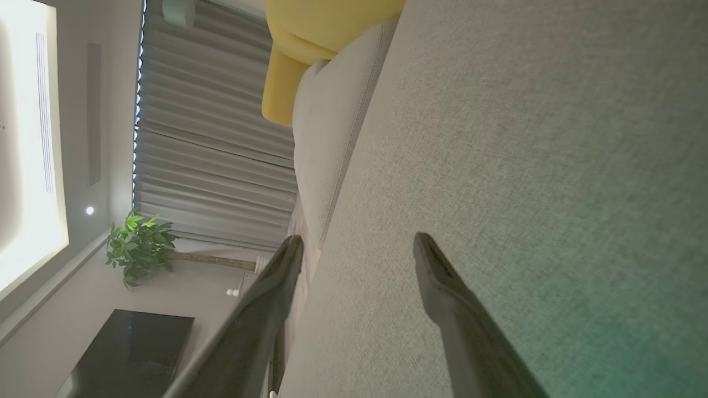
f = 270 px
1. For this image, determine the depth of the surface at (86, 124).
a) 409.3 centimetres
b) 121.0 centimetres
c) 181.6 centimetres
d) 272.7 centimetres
d
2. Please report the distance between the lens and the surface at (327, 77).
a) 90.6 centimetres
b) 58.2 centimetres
a
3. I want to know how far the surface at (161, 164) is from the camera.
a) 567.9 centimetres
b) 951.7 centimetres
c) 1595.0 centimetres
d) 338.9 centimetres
d
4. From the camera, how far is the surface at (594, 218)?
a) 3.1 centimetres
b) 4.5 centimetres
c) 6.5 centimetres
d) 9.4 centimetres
d
